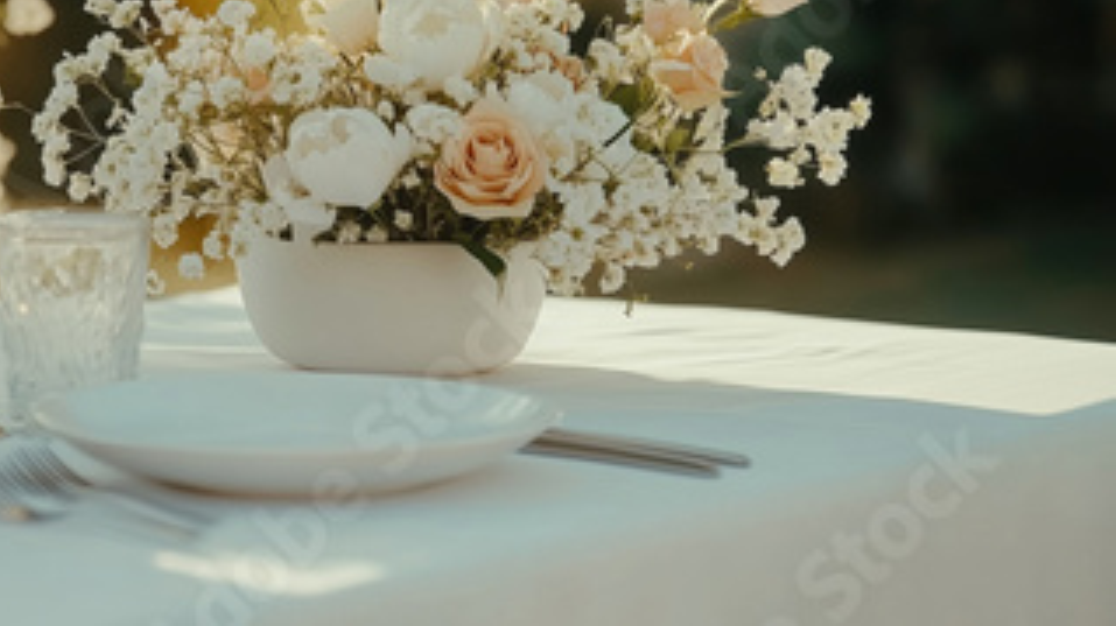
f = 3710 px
From the camera, how far is the textured drinking glass at pixel (x=68, y=299), in feet? Roughly is fine. Number only. Answer: 6
Find the depth of the white dinner plate at pixel (x=295, y=431). I need it in feet. Roughly is fine. Number only. Answer: 6
Tell me how far into the scene the white flower bouquet at pixel (x=442, y=96) sits, measured from the camera. I need it in feet. Roughly is fine. Number only. Answer: 7
Let me know whether the surface at (x=110, y=271) is farther from the camera than 3 ft. Write 1 for yes and 0 for no. Answer: 1
the camera and the surface at (x=358, y=285) less than 3.4 ft apart? Write 1 for yes and 0 for no. Answer: 0
What distance is the surface at (x=334, y=190) from the camera at, in feet? Roughly is fine. Number only. Answer: 6
Distance of the surface at (x=274, y=285) from the lens, in feet? Roughly is fine. Number only. Answer: 7
